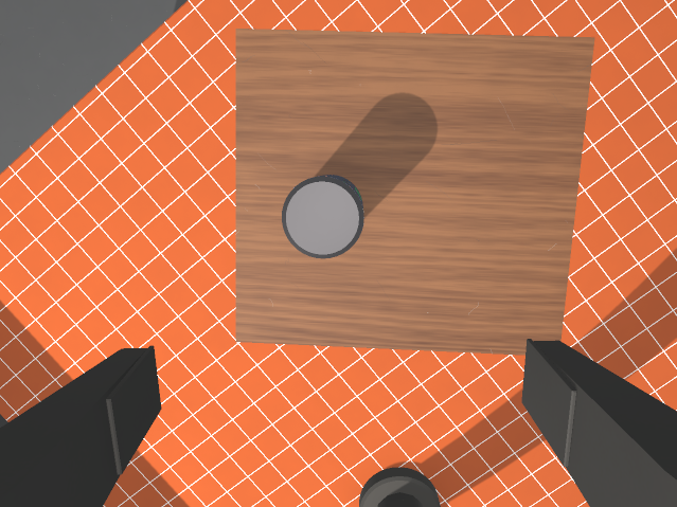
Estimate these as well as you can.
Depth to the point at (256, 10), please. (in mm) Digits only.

493

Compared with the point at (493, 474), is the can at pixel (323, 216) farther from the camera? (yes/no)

no

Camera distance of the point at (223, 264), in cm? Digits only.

53.6

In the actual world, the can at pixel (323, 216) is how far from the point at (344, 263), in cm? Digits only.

13.7

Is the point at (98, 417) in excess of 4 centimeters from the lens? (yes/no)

yes

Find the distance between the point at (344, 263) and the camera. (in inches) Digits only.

20.9

